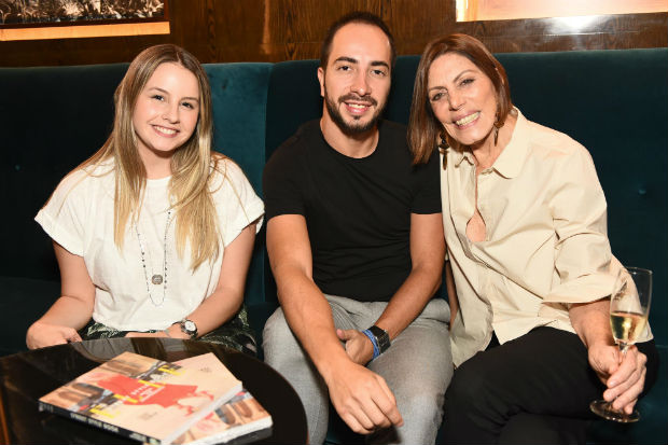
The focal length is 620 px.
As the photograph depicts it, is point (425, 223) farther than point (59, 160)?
No

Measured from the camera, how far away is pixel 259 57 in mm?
2631

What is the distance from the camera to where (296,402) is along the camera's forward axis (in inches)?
44.9

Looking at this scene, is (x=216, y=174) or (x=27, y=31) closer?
(x=216, y=174)

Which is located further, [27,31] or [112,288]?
[27,31]

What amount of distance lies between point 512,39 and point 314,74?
0.72 meters

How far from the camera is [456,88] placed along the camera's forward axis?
1.64 metres

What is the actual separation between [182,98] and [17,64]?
173cm

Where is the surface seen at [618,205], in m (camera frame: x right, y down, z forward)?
(0.86, -0.05, 1.87)

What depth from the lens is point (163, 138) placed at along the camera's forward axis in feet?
5.78

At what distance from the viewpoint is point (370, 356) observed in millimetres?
1604

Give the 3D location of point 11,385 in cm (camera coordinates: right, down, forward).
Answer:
(-64, 32, 123)

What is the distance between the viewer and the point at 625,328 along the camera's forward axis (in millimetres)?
1228

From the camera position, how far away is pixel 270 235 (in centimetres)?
181

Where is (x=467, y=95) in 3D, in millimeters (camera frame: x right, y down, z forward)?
(350, -335, 1631)

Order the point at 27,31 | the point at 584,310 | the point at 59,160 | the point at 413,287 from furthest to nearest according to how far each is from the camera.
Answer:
the point at 27,31 → the point at 59,160 → the point at 413,287 → the point at 584,310

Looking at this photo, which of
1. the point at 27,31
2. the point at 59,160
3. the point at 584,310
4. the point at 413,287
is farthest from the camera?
the point at 27,31

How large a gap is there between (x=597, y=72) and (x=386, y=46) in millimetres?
647

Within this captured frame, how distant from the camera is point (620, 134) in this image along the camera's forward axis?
1855 mm

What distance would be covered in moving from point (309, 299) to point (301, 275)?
0.11 m

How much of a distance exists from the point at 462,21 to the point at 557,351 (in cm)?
133

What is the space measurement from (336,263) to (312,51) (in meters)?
1.04

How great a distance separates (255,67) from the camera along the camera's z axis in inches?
91.3
